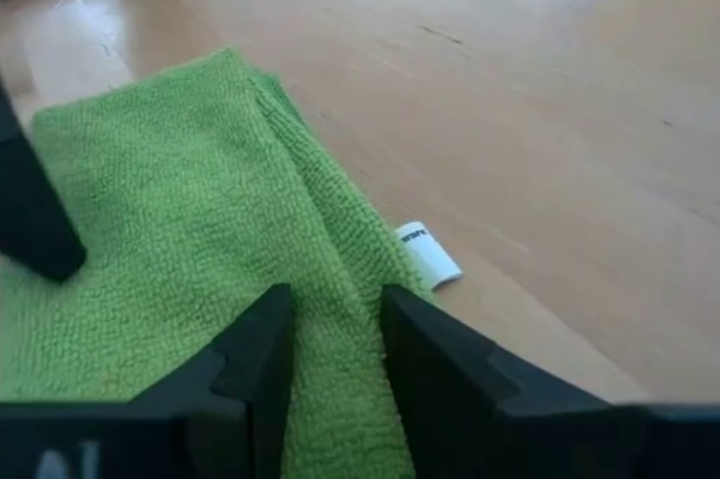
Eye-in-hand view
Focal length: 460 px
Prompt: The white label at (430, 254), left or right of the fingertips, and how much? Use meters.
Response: Right 0.024 m

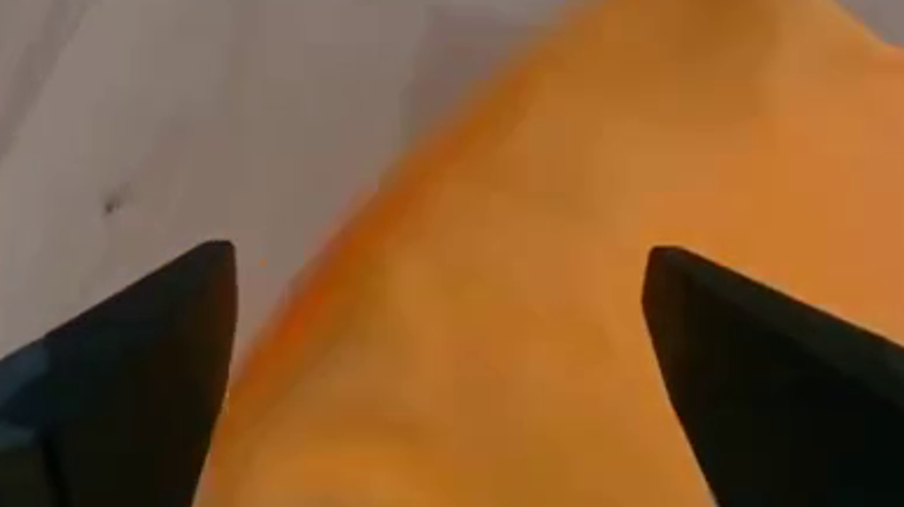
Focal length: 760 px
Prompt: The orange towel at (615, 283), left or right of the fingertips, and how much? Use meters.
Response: Right 0.044 m

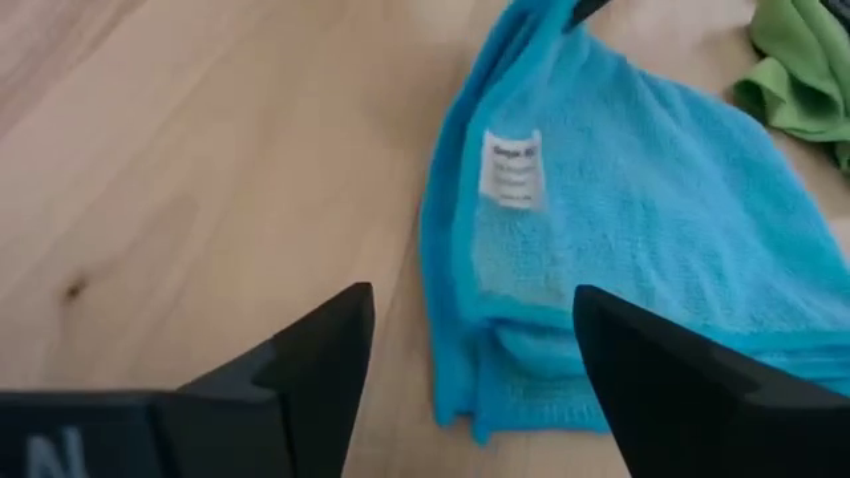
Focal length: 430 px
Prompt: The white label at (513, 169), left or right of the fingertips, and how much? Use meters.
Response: Right 0.020 m

